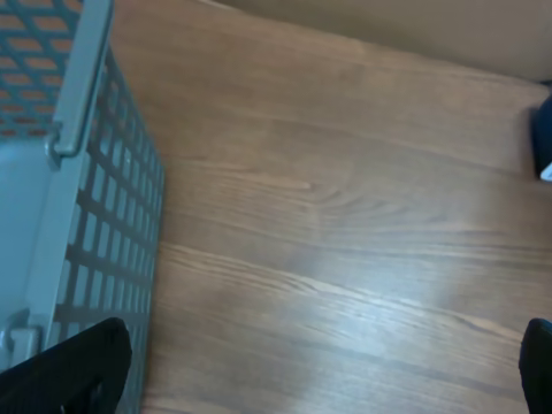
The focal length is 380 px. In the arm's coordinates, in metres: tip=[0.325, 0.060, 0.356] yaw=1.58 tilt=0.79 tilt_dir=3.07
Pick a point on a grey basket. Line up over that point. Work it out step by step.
Grey basket: at (58, 171)
Spot straight below the gripper: (290, 338)
Gap right in the image: about -0.138 m
Gap up in the image: about 0.086 m
Image right, in the arm's axes = (cos(yaw), sin(yaw)) = (cos(1.58), sin(1.58)) = (-0.009, 1.000)
Image up, in the arm's axes = (-sin(yaw), cos(yaw)) = (-1.000, -0.009)
Move = gap right * image right + gap up * image up = -0.138 * (-0.009, 1.000) + 0.086 * (-1.000, -0.009) = (-0.085, -0.139) m
Goal = tip + move = (0.325, 0.060) + (-0.085, -0.139) = (0.240, -0.079) m
Distance to move = sqrt((-0.085)^2 + (-0.139)^2) = 0.163 m
Lined up before moving (within 0.02 m)? 0.163 >= 0.02, so no
